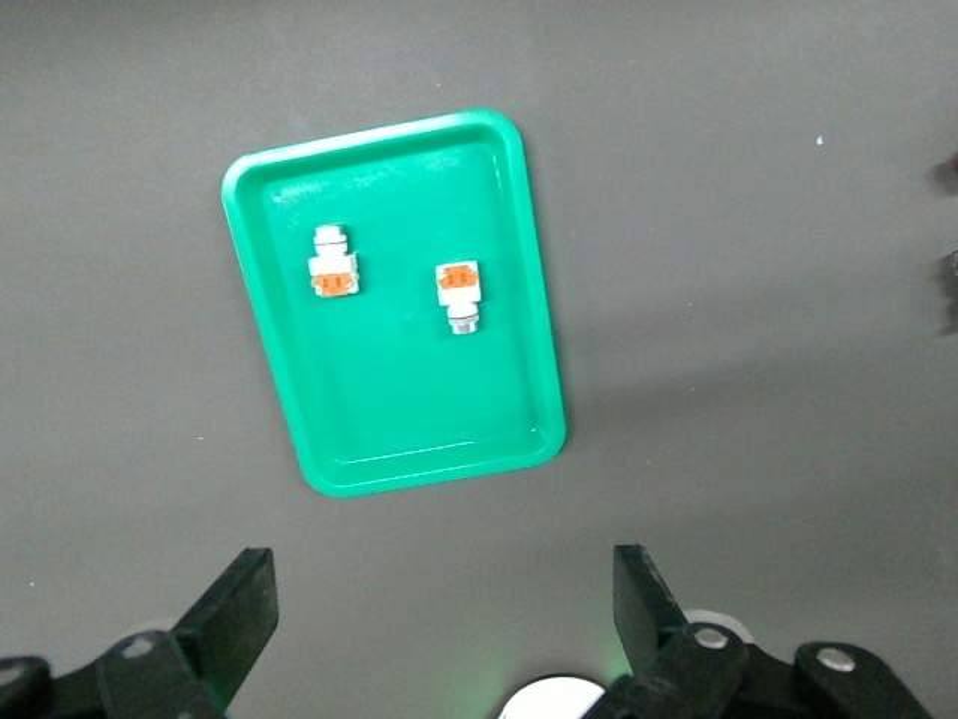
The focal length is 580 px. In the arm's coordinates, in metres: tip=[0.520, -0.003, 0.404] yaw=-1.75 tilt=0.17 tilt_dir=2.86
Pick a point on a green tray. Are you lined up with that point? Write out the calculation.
Green tray: pixel (397, 403)
Going straight down, the gripper lands at: (479, 324)
Error right in the picture ≈ -0.084 m
Error up in the picture ≈ -0.080 m
Picture right, in the arm's axes = (cos(yaw), sin(yaw)) = (cos(-1.75), sin(-1.75)) = (-0.178, -0.984)
Picture up, in the arm's axes = (-sin(yaw), cos(yaw)) = (0.984, -0.178)
Move = error right × picture right + error up × picture up = -0.084 × (-0.178, -0.984) + (-0.080) × (0.984, -0.178) = (-0.064, 0.097) m
New position = tip + move = (0.520, -0.003) + (-0.064, 0.097) = (0.456, 0.094) m
Distance to move = √((-0.064)² + 0.097²) = 0.116 m
Lined up (within 0.02 m)? 0.116 ≥ 0.02, so no
